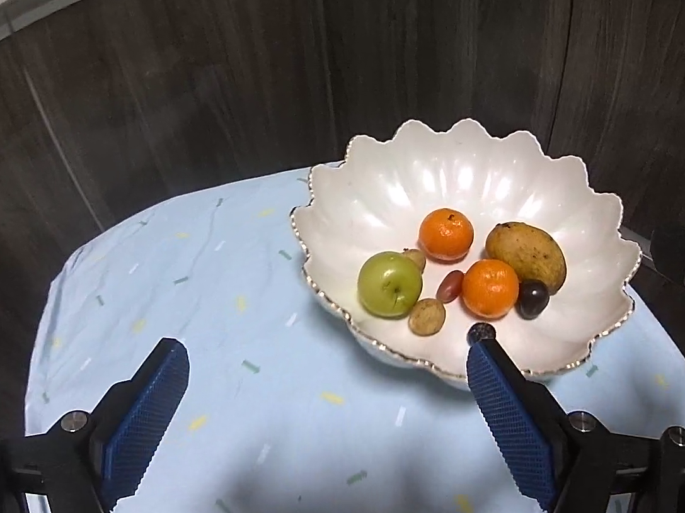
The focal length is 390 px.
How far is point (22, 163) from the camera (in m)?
0.337
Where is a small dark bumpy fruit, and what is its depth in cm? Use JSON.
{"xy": [533, 296], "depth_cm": 26.7}
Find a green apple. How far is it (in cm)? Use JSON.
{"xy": [389, 282], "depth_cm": 27.1}
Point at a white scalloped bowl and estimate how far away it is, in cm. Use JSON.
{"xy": [368, 205], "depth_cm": 37.1}
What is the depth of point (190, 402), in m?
0.261
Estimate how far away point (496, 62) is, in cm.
41.3
